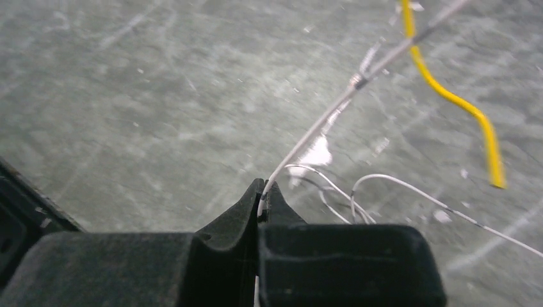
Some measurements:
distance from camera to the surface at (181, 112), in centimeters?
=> 20.3
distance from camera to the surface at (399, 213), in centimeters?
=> 16.4
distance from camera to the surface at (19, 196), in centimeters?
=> 20.9
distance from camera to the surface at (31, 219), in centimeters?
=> 20.1
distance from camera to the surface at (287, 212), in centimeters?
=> 9.6
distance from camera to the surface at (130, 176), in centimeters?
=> 19.8
